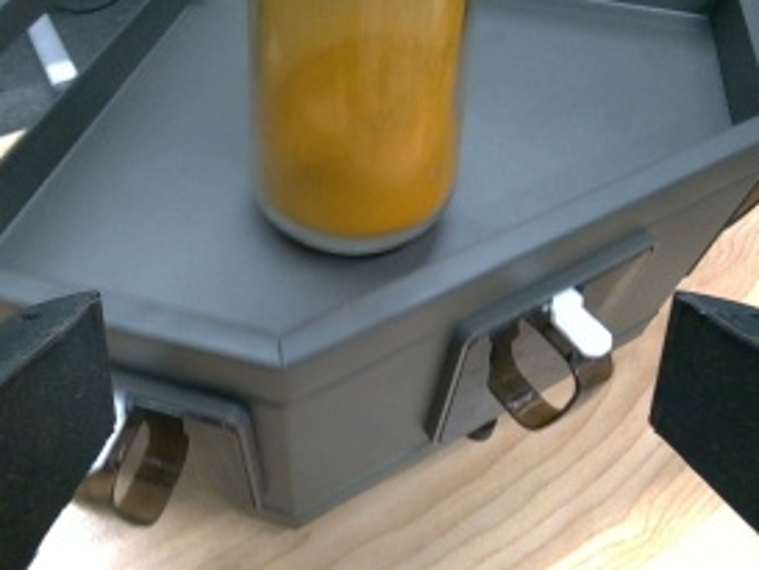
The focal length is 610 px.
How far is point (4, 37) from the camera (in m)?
0.208
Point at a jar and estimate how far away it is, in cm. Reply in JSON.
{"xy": [357, 12], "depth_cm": 14.5}
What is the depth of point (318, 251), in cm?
20.5
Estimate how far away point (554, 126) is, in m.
0.244
